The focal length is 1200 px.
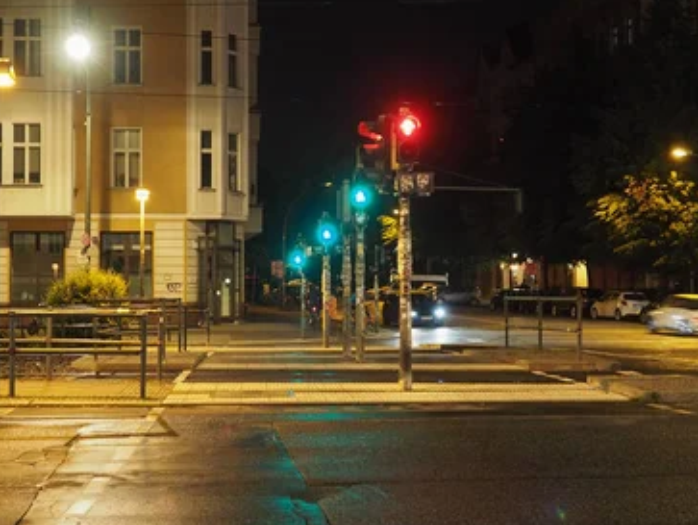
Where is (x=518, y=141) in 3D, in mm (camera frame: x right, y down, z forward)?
(10554, -7560, 75417)

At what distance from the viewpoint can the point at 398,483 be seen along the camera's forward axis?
1027 cm

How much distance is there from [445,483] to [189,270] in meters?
33.1

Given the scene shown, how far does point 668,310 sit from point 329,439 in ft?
102

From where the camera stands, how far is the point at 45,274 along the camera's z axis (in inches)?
1683

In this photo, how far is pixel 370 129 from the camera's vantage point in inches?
750

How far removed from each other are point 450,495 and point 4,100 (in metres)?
35.2

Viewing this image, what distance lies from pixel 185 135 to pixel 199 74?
2228mm

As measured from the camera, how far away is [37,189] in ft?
136

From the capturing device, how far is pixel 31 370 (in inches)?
902

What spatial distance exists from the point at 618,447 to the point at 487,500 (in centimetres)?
344

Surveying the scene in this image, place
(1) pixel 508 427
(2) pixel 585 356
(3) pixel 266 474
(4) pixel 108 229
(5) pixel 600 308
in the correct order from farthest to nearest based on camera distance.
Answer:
(5) pixel 600 308, (4) pixel 108 229, (2) pixel 585 356, (1) pixel 508 427, (3) pixel 266 474

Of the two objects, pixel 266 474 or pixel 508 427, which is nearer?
pixel 266 474

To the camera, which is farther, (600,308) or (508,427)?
(600,308)

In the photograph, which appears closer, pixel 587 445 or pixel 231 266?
pixel 587 445

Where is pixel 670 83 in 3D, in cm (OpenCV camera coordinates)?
(1538, -857, 5812)

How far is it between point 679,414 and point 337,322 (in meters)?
26.4

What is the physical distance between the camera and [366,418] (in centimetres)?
1514

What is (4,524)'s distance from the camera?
8539 millimetres

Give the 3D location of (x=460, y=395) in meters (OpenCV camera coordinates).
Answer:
(1.65, 1.97, 17.85)

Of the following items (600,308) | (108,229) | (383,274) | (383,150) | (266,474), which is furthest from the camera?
(383,274)

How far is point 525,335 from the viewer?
39.0 metres

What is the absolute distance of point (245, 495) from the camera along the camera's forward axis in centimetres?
979
